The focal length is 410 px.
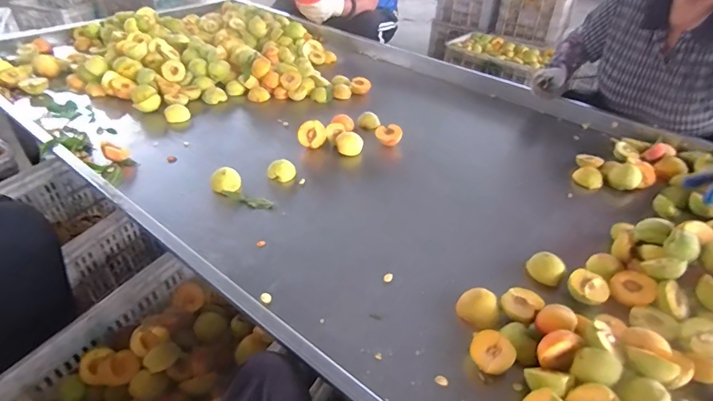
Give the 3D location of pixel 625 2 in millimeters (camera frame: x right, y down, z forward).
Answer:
(726, -535, 1127)

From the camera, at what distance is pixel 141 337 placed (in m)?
0.76

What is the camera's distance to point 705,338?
0.57 m

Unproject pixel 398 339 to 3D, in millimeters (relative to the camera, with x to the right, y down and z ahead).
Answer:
(63, 209, 614)

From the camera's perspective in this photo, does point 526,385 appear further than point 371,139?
No

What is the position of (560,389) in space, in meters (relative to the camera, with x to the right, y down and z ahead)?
(0.261, 0.243, 0.517)

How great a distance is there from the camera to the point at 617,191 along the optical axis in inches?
37.44

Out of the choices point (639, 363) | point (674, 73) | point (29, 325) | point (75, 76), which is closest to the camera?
point (639, 363)

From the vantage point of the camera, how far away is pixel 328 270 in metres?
0.72

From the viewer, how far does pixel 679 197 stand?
887 mm

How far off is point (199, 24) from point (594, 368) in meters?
1.65

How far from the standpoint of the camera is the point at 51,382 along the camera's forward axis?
71.7 centimetres

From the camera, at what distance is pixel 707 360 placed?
21.38 inches

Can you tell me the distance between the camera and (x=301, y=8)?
1.68 meters

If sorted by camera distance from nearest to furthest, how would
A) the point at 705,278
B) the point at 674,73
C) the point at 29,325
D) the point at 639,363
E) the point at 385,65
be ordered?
the point at 639,363 < the point at 705,278 < the point at 29,325 < the point at 674,73 < the point at 385,65

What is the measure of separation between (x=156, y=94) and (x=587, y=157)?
1.13m

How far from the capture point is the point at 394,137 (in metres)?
1.05

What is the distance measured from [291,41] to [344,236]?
1.00 meters

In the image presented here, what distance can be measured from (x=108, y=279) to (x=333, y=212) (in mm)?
613

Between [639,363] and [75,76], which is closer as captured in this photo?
[639,363]

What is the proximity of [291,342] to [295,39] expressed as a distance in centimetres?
125.2

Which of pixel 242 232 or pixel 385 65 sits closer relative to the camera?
pixel 242 232

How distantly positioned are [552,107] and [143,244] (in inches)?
48.28
